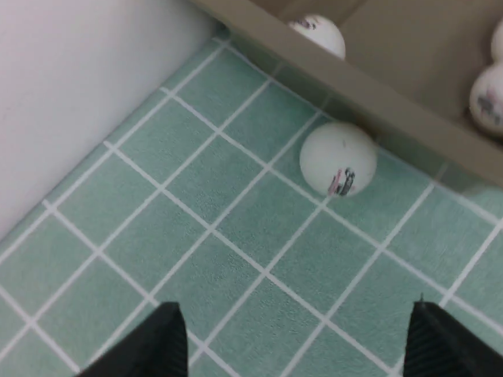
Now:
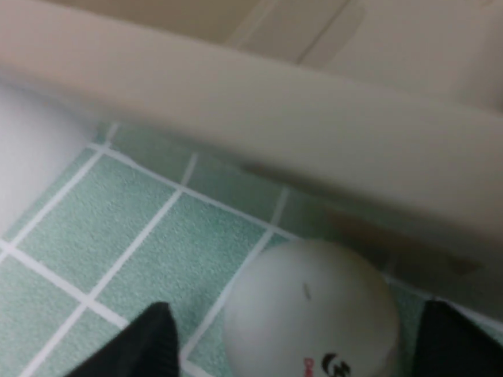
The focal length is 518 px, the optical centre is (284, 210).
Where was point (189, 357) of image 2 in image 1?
[272, 166]
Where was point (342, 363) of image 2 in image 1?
[352, 172]
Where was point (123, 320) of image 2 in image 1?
[238, 144]
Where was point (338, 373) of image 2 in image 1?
[350, 175]
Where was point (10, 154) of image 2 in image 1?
[183, 41]
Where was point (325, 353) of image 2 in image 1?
[347, 167]
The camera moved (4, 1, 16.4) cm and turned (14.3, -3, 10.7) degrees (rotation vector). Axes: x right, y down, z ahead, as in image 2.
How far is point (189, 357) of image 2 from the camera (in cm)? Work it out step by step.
Match in image 1: (272, 166)
Lens distortion: small
Without the rotation = (272, 166) rotated by (-14.3, 3, -10.7) degrees = (303, 296)
Parallax in x = 303 - 189 = 114 px
Pixels from centre = 303 - 284 = 19 px
Depth = (focal length * move right - pixels from centre * move ahead) / parallax = (518 * 4 - 19 * 16.4) / 114 = (2072 - 311.6) / 114 = 1760.4 / 114 = 15.4 cm
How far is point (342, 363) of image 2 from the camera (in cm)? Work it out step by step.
Match in image 1: (352, 172)
Lens distortion: small
Without the rotation = (352, 172) rotated by (-14.3, 3, -10.7) degrees = (384, 287)
Parallax in y = 287 - 363 = -76 px
Pixels from centre = 287 - 210 = 77 px
Depth = (focal length * move down - pixels from centre * move ahead) / parallax = (518 * 1 - 77 * 16.4) / (-76) = (518 - 1262.8) / (-76) = -744.8 / (-76) = 9.8 cm
